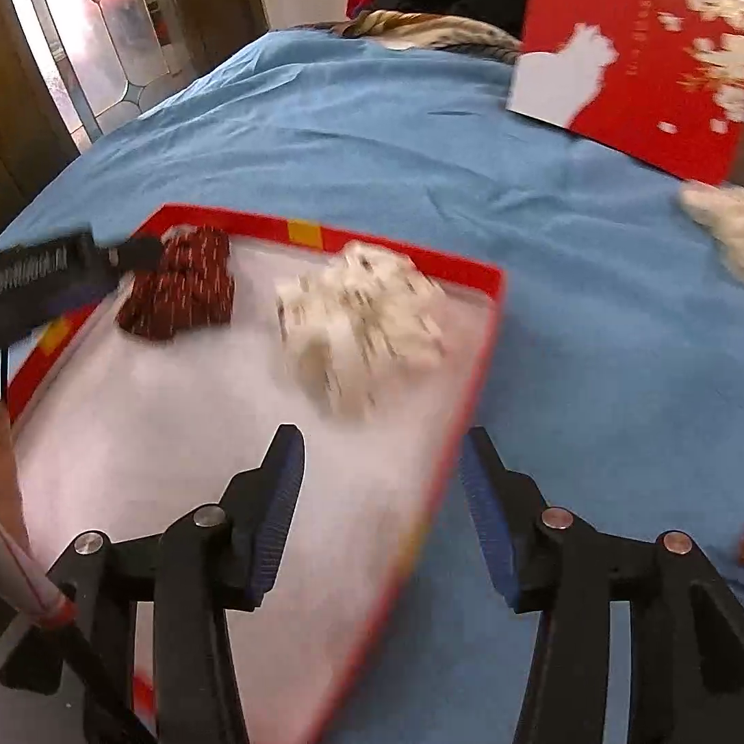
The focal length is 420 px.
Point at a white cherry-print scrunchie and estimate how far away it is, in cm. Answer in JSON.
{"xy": [361, 320], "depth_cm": 18.7}
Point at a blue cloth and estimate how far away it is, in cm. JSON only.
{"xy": [627, 300], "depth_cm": 22.5}
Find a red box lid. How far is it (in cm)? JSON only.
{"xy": [648, 46], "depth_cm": 26.0}
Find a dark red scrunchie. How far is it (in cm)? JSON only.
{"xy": [179, 293], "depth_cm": 22.7}
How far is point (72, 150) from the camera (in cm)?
67.9
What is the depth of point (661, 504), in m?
0.156
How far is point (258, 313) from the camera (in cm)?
24.2
